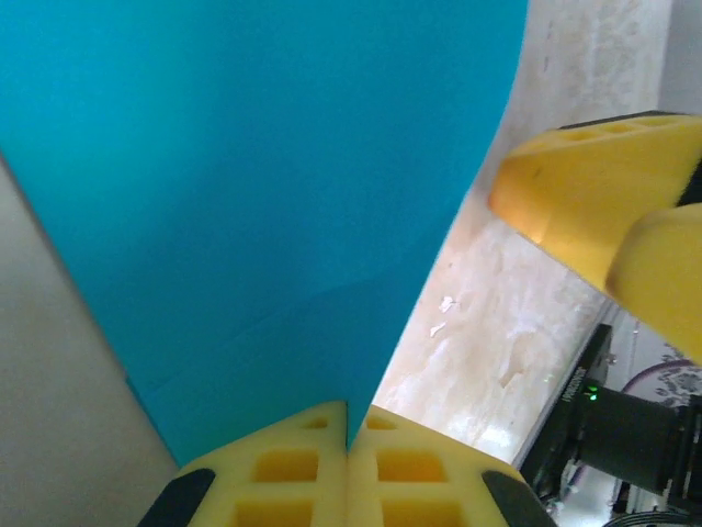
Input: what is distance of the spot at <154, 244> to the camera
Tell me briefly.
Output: 2.9 inches, roughly.
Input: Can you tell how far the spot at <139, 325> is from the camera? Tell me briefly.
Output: Estimated at 2.9 inches.
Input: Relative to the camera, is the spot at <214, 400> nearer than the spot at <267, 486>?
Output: no
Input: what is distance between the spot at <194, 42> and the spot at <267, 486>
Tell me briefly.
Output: Around 2.8 inches, point to point.
